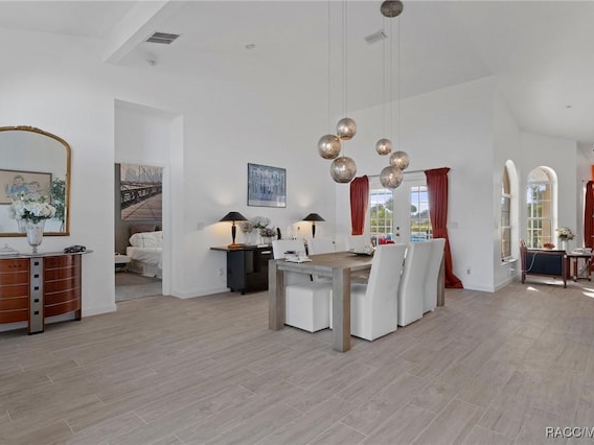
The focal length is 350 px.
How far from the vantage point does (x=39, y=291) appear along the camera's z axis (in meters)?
3.76

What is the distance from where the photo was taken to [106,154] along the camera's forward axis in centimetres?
466

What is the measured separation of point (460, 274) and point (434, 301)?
187cm

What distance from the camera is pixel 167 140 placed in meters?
5.78

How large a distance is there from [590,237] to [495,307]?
647cm

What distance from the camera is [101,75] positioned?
4.59 meters

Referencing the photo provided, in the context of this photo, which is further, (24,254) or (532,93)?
(532,93)

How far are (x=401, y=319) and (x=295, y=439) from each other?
2.37m

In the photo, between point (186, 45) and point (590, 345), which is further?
point (186, 45)

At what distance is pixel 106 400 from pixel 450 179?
614cm

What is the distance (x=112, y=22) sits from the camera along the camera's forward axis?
407 cm

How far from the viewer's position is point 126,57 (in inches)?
183

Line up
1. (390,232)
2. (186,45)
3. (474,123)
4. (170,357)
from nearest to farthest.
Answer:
(170,357)
(186,45)
(474,123)
(390,232)

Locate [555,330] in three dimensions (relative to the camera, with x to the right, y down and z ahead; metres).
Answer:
(2.88, 1.20, 3.95)

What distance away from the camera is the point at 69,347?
3376 millimetres

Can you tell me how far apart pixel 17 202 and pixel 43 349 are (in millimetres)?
1623

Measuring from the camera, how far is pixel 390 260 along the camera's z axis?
11.7ft

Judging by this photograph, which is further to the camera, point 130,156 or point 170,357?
point 130,156

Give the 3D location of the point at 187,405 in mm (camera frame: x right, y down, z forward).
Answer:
(-735, 1233, 2326)

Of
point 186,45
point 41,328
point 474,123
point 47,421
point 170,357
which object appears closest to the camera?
point 47,421

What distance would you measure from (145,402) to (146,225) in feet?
24.9

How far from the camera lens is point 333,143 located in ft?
11.7

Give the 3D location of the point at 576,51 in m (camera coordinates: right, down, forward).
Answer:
(3.65, -2.23, 4.65)
